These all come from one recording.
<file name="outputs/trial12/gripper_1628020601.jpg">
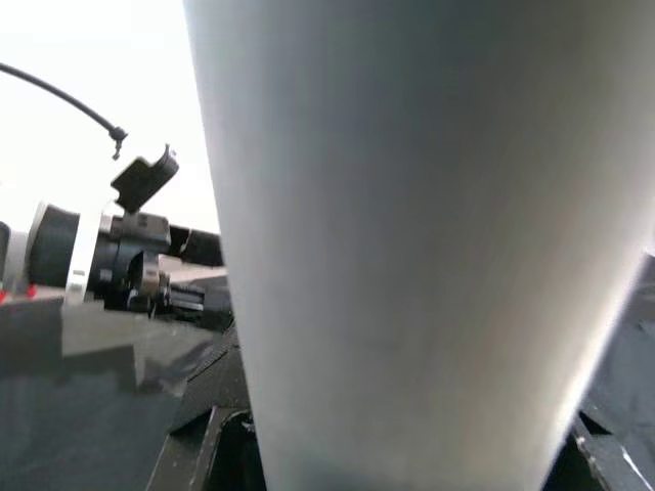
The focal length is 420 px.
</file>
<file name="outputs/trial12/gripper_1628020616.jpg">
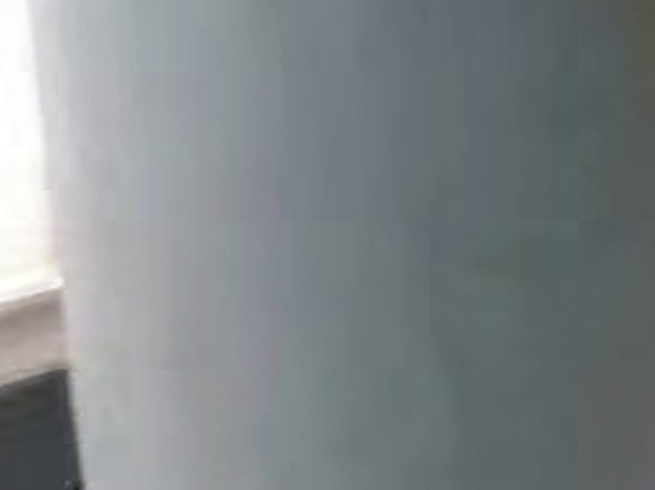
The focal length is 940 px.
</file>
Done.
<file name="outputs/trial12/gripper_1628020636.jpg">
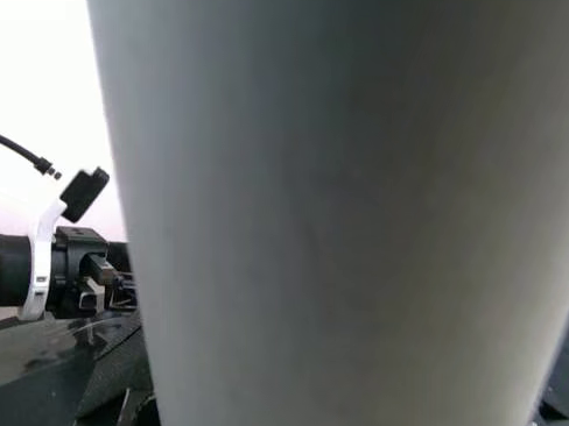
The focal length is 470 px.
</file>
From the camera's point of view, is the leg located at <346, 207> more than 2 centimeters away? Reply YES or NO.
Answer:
YES
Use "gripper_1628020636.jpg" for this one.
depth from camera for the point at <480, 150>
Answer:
4.5 centimeters
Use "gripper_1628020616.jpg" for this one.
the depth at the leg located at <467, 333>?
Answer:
4.6 centimeters
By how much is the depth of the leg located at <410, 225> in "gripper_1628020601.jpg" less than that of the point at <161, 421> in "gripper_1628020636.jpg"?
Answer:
2.3 centimeters
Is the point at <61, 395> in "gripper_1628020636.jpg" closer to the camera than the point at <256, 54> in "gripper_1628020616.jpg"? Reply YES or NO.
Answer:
NO
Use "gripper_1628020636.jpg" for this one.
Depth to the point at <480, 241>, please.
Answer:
4.8 centimeters
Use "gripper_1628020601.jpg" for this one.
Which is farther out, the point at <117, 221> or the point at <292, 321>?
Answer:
the point at <117, 221>
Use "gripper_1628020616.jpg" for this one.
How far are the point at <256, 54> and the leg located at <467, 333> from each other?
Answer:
1.7 centimeters
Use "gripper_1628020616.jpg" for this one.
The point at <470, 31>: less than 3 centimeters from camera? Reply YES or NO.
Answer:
NO
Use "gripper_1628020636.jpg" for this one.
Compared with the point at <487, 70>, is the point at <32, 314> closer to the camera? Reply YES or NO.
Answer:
NO
